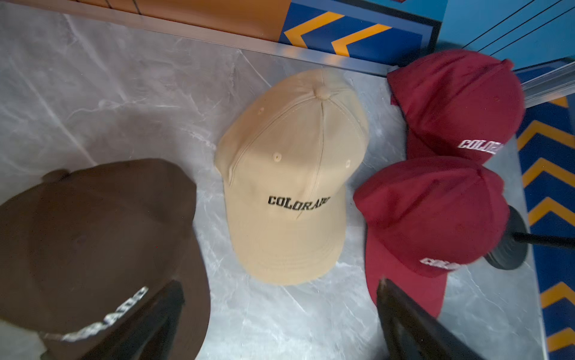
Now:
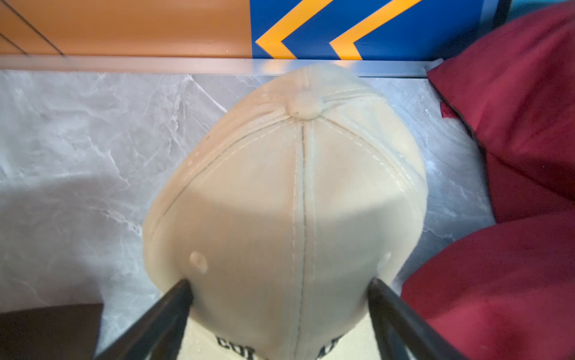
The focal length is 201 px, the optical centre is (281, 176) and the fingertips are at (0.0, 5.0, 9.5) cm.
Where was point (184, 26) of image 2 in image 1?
[239, 14]
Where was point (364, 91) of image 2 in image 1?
[347, 87]
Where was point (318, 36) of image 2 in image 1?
[325, 37]
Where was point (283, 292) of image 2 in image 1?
[310, 172]
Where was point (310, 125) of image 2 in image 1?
[324, 102]
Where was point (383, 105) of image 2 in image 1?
[354, 96]
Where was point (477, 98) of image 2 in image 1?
[408, 96]
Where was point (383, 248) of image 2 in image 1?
[347, 158]
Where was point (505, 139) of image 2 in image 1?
[417, 121]
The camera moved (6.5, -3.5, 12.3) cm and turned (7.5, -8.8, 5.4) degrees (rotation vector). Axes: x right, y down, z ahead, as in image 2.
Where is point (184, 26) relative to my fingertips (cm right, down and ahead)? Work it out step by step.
In image 1: (239, 14)
Lens distortion: small
Corrected for the turn = (239, 14) rotated by (-7.5, 8.8, -5.4) degrees = (260, 59)
Parallax in x = 260 - 184 = 76 px
Pixels from centre = 260 - 281 = -21 px
Depth = (focal length * move right - pixels from centre * move ahead) / parallax = (201 * 6.5 - (-21) * 12.3) / 76 = (1306.5 - (-258.3)) / 76 = 1564.8 / 76 = 20.6 cm
Right of the camera ~ -10.0 cm
Down from the camera ~ -14.3 cm
Offset = (right, down, depth) - fingertips = (-10.0, -14.3, 20.6) - (0.0, 5.0, 9.5) = (-10.0, -19.3, 11.1) cm
Between the fingers? no
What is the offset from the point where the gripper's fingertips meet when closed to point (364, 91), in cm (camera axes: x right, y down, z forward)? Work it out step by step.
In image 1: (347, 87)
Lens distortion: small, but non-square pixels can throw off triangulation
Estimated depth ~ 10.7 cm
Right of the camera ~ 4.4 cm
Down from the camera ~ -4.3 cm
Offset = (right, down, depth) - fingertips = (4.4, -4.3, 10.7) - (0.0, 5.0, 9.5) = (4.4, -9.3, 1.2) cm
Between the fingers? no
